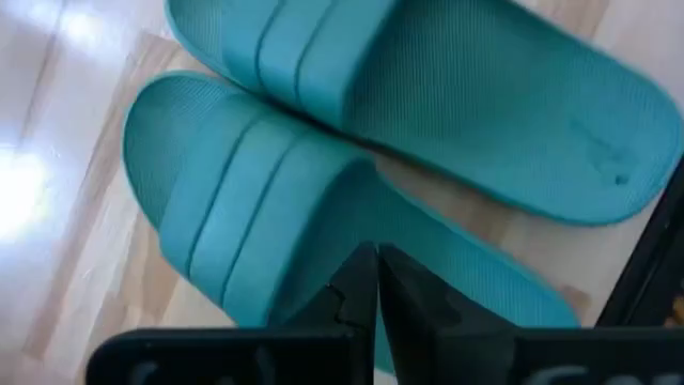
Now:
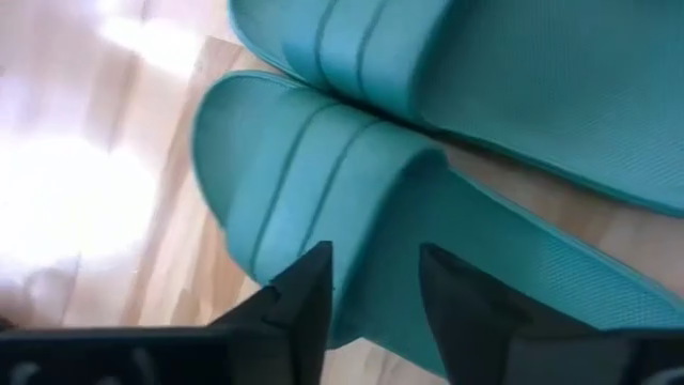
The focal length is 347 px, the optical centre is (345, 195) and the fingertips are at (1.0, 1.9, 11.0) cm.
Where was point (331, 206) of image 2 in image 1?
[269, 209]
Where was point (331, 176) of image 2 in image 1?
[269, 180]
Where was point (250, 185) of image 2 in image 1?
[187, 187]
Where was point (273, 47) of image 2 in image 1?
[212, 51]
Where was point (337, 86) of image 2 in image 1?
[274, 94]
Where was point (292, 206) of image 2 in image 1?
[229, 207]
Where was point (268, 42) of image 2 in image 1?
[208, 45]
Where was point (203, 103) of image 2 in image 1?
[136, 99]
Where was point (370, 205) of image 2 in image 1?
[306, 209]
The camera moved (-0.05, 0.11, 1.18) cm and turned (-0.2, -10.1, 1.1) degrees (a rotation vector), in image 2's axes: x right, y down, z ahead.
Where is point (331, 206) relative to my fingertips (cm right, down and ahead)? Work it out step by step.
Same point in image 1: (269, 209)
Lens distortion: small
Corrected for the turn = (269, 209) rotated by (0.2, 10.1, -1.1) degrees = (332, 208)
Parallax in y = 208 - 206 = 2 px, too small to triangulate
Estimated depth ≈ 14.5 cm
Right of the camera = (x - centre x) * depth / focal length = (331 - 345) * 14.5 / 347 = -0.6 cm
Down from the camera = (y - centre y) * depth / focal length = (206 - 195) * 14.5 / 347 = 0.5 cm
Offset = (right, down, depth) - fingertips = (-0.6, 0.5, 14.5) - (1.0, 1.9, 11.0) = (-1.6, -1.4, 3.5) cm
Between the fingers? no
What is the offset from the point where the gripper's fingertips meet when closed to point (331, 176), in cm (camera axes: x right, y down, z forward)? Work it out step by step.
Same point in image 1: (269, 180)
Lens distortion: small
Corrected for the turn = (269, 180) rotated by (0.2, 10.1, -1.1) degrees = (331, 180)
Parallax in y = 180 - 176 = 4 px, too small to triangulate
Estimated depth ≈ 14.5 cm
Right of the camera = (x - centre x) * depth / focal length = (331 - 345) * 14.5 / 347 = -0.6 cm
Down from the camera = (y - centre y) * depth / focal length = (176 - 195) * 14.5 / 347 = -0.8 cm
Offset = (right, down, depth) - fingertips = (-0.6, -0.8, 14.5) - (1.0, 1.9, 11.0) = (-1.6, -2.7, 3.5) cm
Between the fingers? no
